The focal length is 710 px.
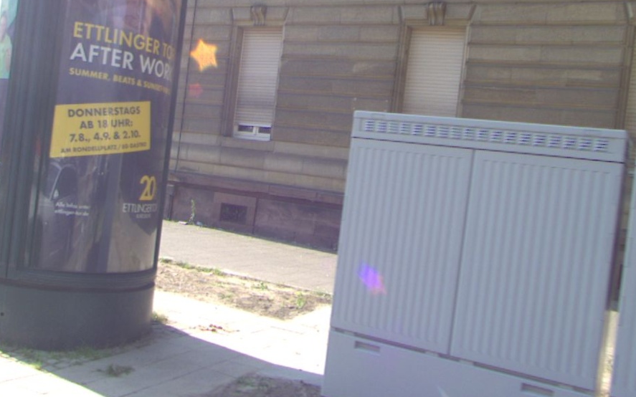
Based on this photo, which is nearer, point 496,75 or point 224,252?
point 224,252

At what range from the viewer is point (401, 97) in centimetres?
1218

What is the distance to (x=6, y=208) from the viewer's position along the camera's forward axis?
4.81m

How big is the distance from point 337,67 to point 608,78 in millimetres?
4381

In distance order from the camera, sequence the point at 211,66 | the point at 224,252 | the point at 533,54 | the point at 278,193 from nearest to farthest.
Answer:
the point at 224,252, the point at 533,54, the point at 278,193, the point at 211,66

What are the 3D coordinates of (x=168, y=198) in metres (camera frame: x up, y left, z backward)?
(0.00, 1.24, -5.74)

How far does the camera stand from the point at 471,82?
1161 centimetres

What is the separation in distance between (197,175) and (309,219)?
2581mm

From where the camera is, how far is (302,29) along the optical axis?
12983mm

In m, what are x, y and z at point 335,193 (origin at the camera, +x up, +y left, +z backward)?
(0.09, -0.29, -12.54)

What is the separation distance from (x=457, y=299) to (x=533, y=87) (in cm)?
812

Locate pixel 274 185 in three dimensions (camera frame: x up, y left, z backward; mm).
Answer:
(228, 810, -13018)

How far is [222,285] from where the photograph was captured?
772cm

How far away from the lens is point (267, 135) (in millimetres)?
13674

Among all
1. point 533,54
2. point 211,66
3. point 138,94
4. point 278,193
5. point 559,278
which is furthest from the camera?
point 211,66

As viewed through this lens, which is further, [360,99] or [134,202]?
[360,99]

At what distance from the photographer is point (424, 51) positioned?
40.3ft

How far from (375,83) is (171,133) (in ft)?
23.6

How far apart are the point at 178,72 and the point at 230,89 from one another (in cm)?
822

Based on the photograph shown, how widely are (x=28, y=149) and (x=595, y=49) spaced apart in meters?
8.79

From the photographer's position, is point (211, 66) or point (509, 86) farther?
point (211, 66)

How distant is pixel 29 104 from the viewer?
474cm

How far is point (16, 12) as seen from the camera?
4852 mm
